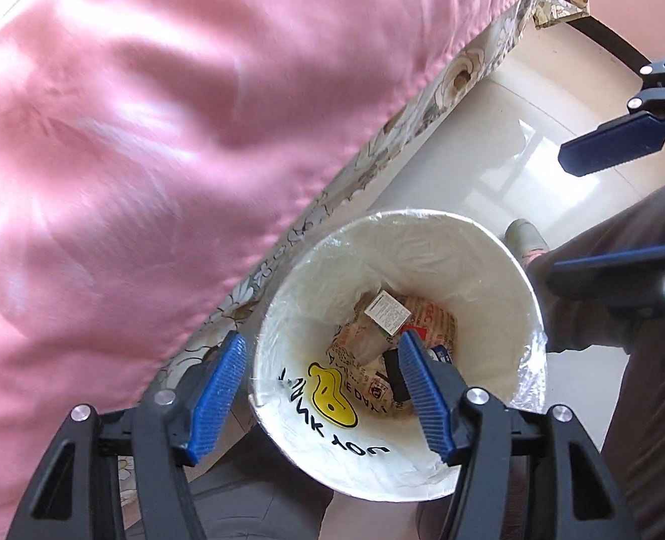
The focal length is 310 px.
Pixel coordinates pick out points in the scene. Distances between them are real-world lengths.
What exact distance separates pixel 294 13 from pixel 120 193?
89mm

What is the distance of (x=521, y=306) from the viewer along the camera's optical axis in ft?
0.747

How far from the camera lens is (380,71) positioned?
129 mm

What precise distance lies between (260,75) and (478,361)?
0.371 metres

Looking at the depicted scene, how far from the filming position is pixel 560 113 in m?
0.561

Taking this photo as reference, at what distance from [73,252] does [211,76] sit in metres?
0.074

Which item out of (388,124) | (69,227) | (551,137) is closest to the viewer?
(69,227)

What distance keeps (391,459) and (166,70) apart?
341mm

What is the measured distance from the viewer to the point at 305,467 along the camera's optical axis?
0.213 m

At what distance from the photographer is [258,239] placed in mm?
141

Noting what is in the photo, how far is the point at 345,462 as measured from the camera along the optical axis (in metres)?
0.251

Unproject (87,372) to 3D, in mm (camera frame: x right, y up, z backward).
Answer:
(-104, -45, -95)

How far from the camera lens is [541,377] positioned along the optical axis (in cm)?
15.7

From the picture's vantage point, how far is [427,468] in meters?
0.229

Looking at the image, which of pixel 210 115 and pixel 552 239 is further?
pixel 552 239

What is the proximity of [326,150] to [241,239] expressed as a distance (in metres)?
0.059

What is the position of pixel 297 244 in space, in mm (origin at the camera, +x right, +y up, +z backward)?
(-31, 22, -267)

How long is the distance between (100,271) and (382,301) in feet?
1.283

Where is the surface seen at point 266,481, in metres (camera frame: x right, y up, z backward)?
(-0.062, -0.206, -0.243)

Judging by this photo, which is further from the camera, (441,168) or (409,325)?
(441,168)

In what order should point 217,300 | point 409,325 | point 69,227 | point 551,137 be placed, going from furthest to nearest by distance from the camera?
point 551,137
point 409,325
point 217,300
point 69,227

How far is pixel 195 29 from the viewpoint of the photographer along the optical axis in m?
0.069
